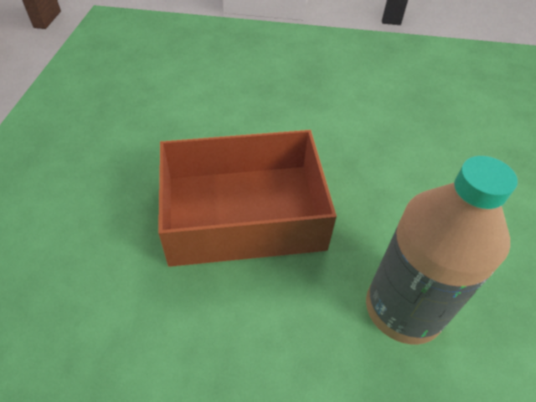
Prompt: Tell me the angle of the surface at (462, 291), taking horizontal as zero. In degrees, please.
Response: approx. 90 deg

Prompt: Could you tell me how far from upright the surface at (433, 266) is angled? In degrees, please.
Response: approx. 1 deg

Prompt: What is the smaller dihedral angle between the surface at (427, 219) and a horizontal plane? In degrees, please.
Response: approx. 59 deg

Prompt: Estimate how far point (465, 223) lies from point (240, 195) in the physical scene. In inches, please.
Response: approx. 9.5 in

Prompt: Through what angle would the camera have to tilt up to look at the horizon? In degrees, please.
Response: approx. 51 deg

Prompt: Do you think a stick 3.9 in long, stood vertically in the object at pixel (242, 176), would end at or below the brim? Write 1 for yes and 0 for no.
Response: 0

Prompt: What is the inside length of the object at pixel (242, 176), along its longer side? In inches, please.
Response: approx. 5.7 in

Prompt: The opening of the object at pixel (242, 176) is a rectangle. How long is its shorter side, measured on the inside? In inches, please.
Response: approx. 4.1 in

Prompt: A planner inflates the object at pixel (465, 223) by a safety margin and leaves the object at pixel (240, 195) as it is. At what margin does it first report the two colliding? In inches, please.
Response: approx. 2.0 in

